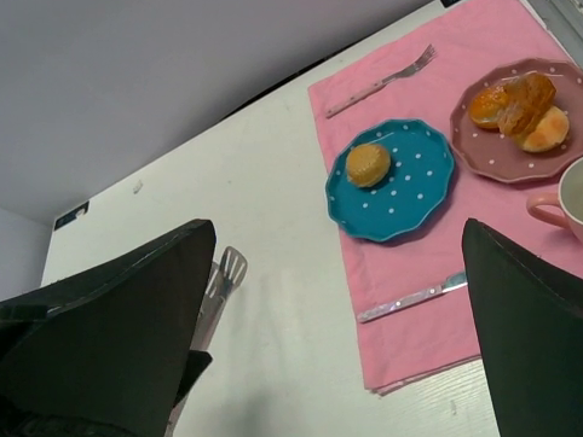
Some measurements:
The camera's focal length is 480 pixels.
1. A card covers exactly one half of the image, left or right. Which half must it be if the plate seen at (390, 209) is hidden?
right
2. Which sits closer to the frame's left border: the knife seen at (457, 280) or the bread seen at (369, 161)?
the bread
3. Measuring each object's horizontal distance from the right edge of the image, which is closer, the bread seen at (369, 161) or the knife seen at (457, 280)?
the knife
